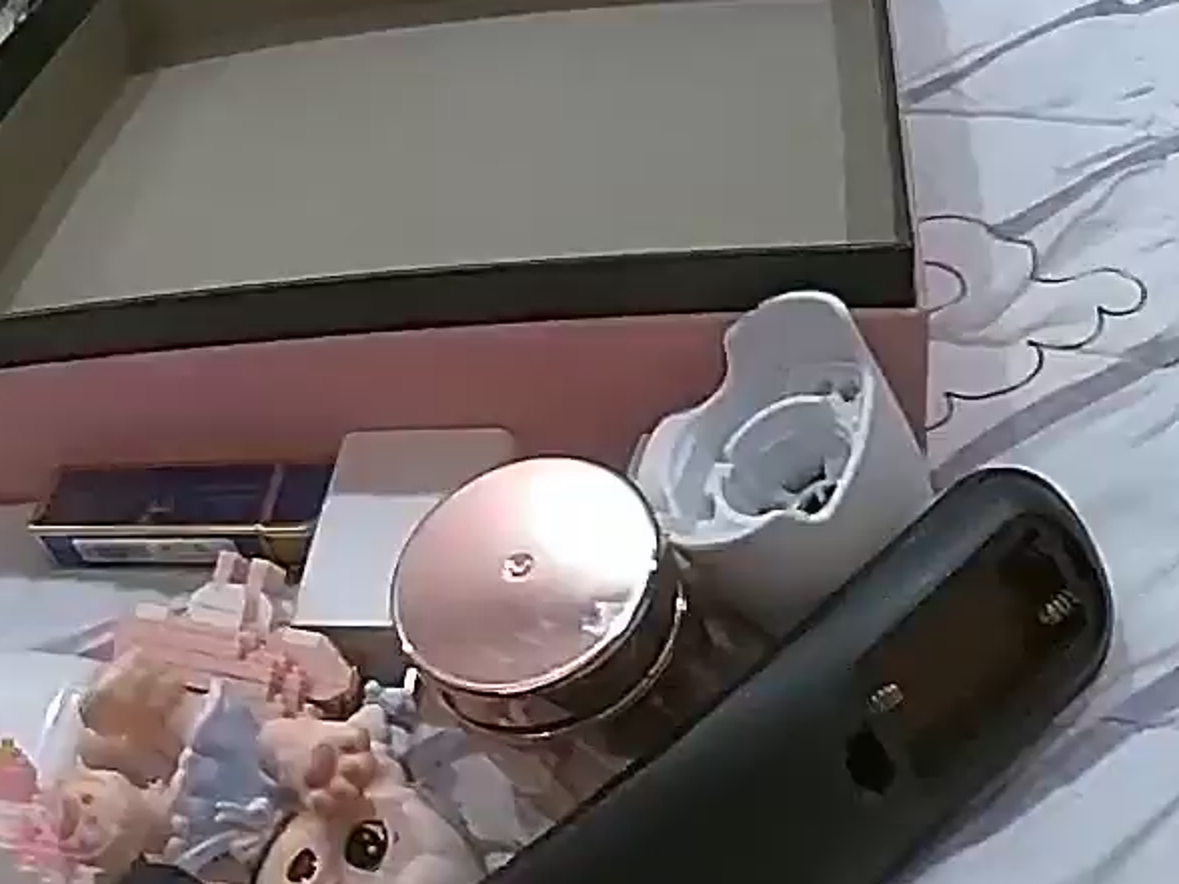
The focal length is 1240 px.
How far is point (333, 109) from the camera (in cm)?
37.2
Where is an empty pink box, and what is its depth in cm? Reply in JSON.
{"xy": [357, 387], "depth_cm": 24.6}
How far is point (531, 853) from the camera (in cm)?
17.9
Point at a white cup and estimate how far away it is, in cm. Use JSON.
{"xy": [797, 443], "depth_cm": 23.0}
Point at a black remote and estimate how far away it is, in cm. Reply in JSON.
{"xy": [757, 823], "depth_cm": 18.5}
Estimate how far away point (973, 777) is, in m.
0.20
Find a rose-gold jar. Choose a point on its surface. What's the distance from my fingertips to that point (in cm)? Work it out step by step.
Where the fingertips would meet: pixel (743, 873), depth ≈ 12.9 cm
Rose-gold jar: pixel (537, 593), depth ≈ 18.7 cm
Ahead = object depth - fingertip depth = 18.7 - 12.9 = 5.8 cm
Right of the fingertips ≈ -3.1 cm
Down from the fingertips ≈ -2.7 cm
Distance = sqrt(ahead^2 + right^2 + down^2) = sqrt(5.8^2 + (-3.1)^2 + (-2.7)^2) = 7.1 cm
